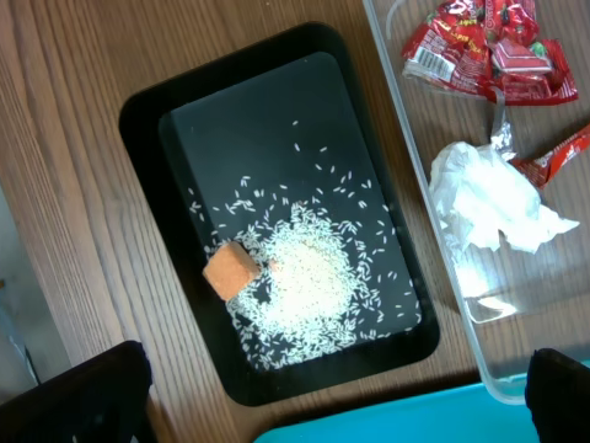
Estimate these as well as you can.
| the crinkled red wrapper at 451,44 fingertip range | 10.9 in. |
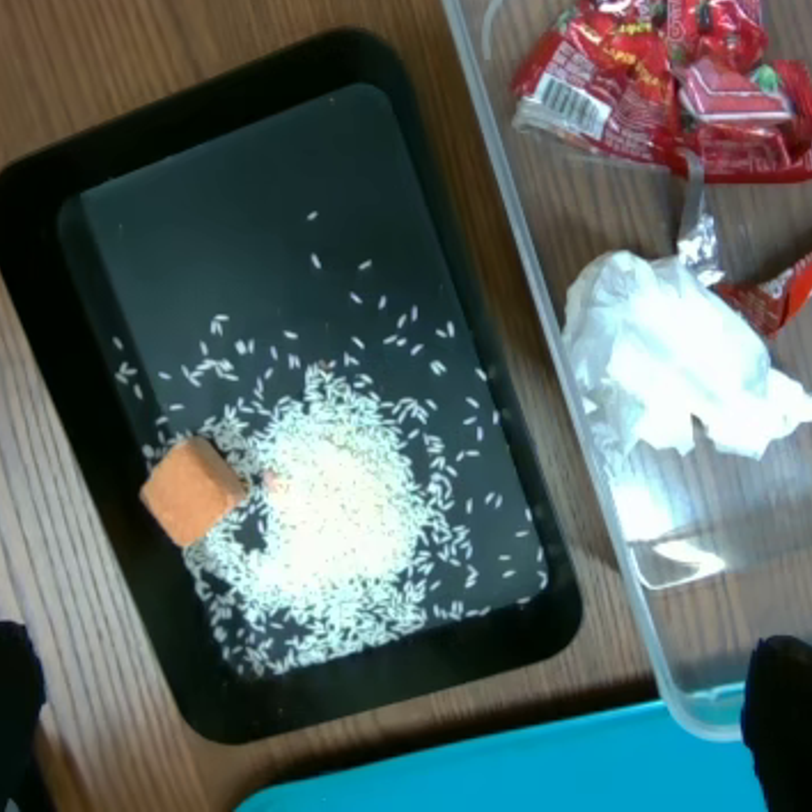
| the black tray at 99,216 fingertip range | 11.9 in. |
